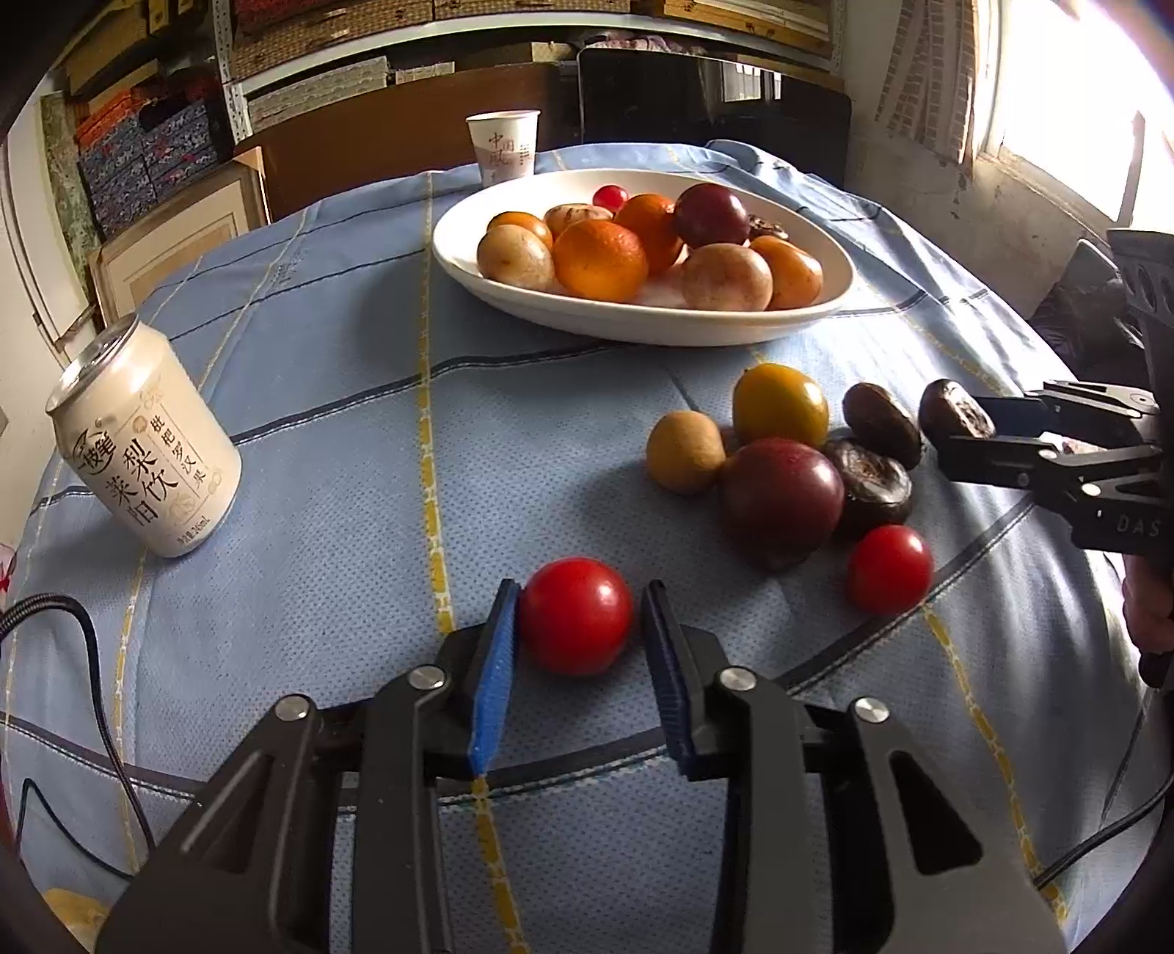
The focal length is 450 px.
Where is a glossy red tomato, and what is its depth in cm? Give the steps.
Pixel: (577, 615)
Edges: (576, 557), (576, 676)
Apparent span = 676 - 557 = 119 px
True span ≈ 3.0 cm
Depth = focal length · true span / apparent span = 450 · 3.0 / 119 = 11.3 cm
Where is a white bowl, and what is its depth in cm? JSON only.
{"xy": [588, 320], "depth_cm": 17.0}
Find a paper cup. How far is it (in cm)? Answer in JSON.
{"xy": [503, 145], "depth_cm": 33.8}
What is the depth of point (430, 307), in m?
0.230
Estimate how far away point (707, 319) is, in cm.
15.9
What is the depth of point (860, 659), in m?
0.114
